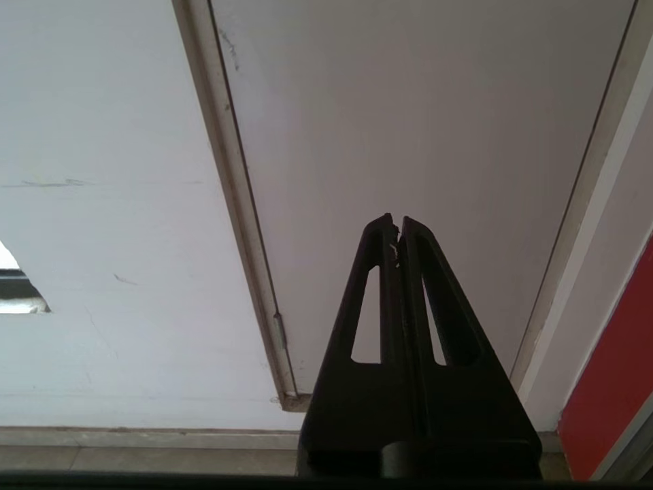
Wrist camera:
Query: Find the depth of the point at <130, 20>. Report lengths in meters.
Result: 0.520 m from the camera.
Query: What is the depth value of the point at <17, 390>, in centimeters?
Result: The depth is 107.8 cm.
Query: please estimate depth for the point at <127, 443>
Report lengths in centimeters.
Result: It's 117.5 cm away.
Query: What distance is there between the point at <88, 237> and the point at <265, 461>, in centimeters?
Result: Looks like 72.1 cm.
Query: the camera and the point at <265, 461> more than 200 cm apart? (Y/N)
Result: N.
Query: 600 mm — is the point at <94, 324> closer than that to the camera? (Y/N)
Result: N.
